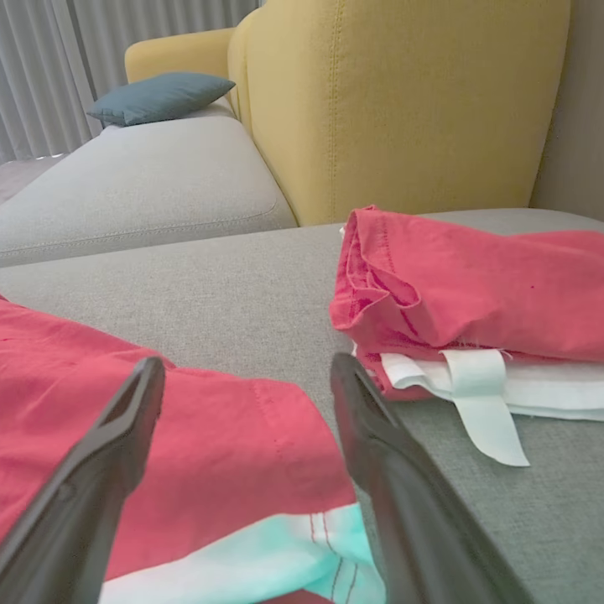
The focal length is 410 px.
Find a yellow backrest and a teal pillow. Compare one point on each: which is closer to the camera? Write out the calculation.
Yellow backrest: at (392, 99), depth: about 47.7 cm
Teal pillow: at (157, 99), depth: about 151.9 cm
Compare the depths: 47.7 < 151.9
Closer to the camera: yellow backrest
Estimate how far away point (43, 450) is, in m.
0.175
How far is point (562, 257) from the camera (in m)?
0.220
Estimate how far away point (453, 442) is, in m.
0.184
